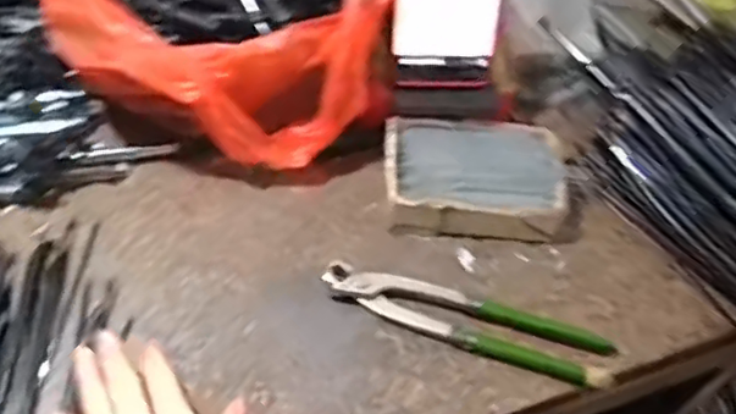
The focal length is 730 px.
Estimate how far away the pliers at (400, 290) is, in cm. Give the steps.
Opposite edges: (323, 282), (609, 372)
Actual size parallel to the image plane ≈ 20.6 cm
Size in the image = sqrt((609 - 323)^2 + (372 - 282)^2) = 300 px
Depth = focal length * actual size / size in the image = 730 * 20.6 / 300 = 50.1 cm
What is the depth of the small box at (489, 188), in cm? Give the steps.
Opposite edges: (383, 172), (569, 188)
Actual size parallel to the image plane ≈ 14.2 cm
Size in the image = sqrt((569 - 383)^2 + (188 - 172)^2) = 187 px
Depth = focal length * actual size / size in the image = 730 * 14.2 / 187 = 55.4 cm
